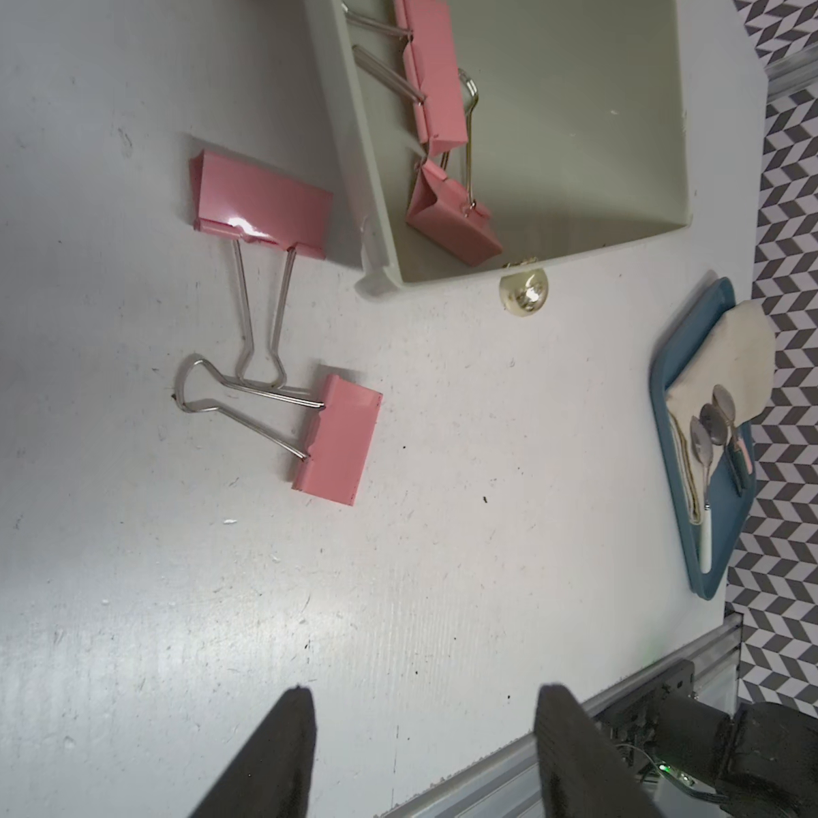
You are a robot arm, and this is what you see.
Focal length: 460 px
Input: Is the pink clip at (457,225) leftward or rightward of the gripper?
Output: Right.
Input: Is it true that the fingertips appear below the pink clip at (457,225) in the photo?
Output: Yes.
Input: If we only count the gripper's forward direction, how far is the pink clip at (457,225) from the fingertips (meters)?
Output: Approximately 0.181 meters.
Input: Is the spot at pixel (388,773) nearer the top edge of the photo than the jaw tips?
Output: No.
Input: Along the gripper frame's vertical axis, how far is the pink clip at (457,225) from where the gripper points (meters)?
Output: Up 0.073 meters.
